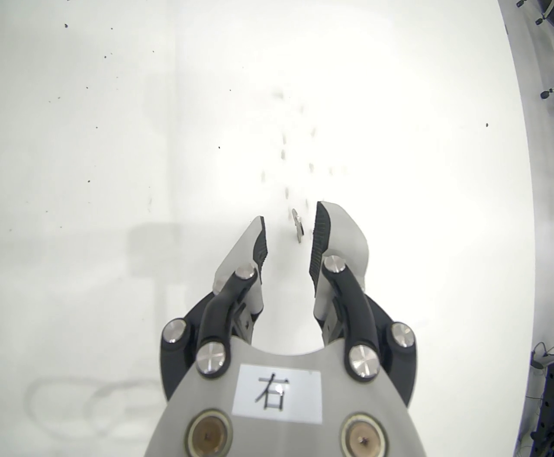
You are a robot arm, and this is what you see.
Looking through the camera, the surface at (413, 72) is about 0.20 metres away.
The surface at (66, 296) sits 0.12 metres from the camera.
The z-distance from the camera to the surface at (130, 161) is 0.14 metres.
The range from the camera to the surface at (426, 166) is 0.19 metres.
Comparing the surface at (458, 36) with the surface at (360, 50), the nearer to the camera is the surface at (360, 50).
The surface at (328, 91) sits 0.18 metres from the camera.
